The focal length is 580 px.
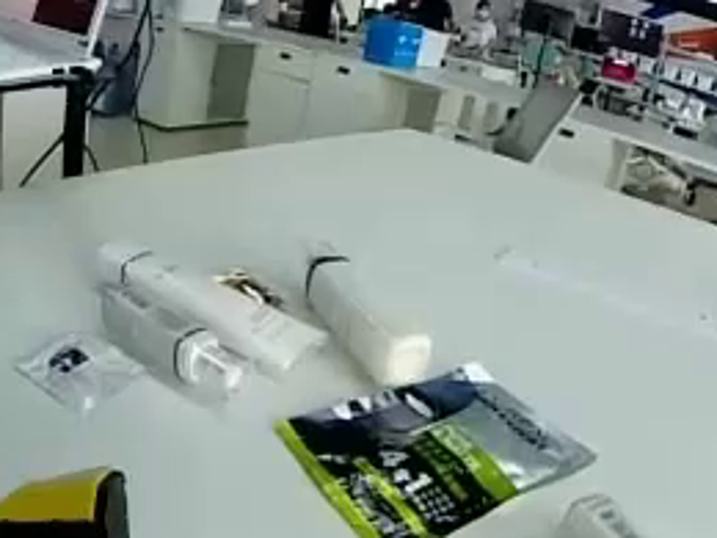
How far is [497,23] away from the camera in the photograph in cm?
514.2

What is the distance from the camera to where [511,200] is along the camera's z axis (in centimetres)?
87.8

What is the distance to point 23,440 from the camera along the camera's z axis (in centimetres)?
26.7

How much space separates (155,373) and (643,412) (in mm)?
337

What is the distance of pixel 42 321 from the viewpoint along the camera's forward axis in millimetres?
369

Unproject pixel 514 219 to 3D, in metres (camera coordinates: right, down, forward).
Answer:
(0.214, -0.068, 0.781)

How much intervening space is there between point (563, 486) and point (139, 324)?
0.275 metres

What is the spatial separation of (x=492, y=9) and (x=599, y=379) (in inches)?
216.75

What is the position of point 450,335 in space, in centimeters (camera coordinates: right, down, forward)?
(7.2, 5.3, 45.6)

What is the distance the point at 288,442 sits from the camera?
31.3 centimetres

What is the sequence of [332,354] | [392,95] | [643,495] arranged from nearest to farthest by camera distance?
1. [643,495]
2. [332,354]
3. [392,95]

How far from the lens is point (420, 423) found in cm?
34.1

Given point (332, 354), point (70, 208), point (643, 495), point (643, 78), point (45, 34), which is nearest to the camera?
point (643, 495)

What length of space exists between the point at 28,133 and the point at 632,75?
4666 mm

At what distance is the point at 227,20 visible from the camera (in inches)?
155.44

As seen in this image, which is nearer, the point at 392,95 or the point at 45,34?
the point at 45,34

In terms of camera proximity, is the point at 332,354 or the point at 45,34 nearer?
the point at 332,354

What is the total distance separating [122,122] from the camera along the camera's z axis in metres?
3.807

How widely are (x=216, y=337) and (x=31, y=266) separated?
0.194 m

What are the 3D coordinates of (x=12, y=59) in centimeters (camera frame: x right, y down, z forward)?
(-40.9, -22.3, 55.1)

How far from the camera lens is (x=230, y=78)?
12.953 feet

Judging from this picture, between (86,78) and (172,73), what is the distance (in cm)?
330.8

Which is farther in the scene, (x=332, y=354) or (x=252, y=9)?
(x=252, y=9)
